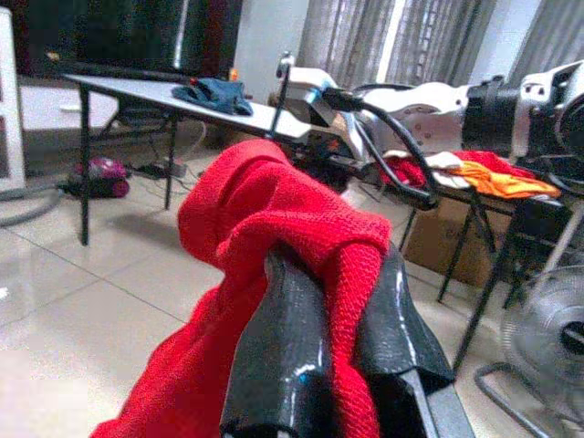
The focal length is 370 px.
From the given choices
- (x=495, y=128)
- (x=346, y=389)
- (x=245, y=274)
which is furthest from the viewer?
(x=495, y=128)

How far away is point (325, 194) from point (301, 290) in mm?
40

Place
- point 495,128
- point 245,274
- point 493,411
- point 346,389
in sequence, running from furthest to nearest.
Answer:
point 493,411 > point 495,128 > point 245,274 > point 346,389

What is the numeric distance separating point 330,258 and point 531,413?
4.597ft

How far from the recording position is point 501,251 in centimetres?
106.8

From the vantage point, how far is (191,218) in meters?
0.141

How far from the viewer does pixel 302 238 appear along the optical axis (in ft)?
0.245

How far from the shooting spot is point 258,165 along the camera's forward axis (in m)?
0.128

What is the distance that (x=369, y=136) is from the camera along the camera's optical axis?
334mm

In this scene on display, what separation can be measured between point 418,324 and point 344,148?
0.265 m

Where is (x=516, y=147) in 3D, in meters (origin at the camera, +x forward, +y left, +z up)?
(0.329, -0.198, 0.066)

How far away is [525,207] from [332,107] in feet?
3.095

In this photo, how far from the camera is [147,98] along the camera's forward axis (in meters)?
1.130

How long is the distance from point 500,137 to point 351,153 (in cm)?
13.8

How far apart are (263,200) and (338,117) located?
208 mm

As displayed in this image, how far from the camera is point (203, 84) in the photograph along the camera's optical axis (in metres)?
1.226

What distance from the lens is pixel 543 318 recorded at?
3.836 feet

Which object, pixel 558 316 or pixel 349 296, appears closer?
pixel 349 296

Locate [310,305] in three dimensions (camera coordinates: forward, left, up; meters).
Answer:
(0.063, -0.003, -0.014)

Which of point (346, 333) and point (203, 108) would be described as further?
point (203, 108)

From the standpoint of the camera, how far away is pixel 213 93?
1.198 m

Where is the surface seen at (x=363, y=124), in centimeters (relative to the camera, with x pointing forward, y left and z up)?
(31.6, -5.9, 8.3)

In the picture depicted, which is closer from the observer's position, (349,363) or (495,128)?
(349,363)
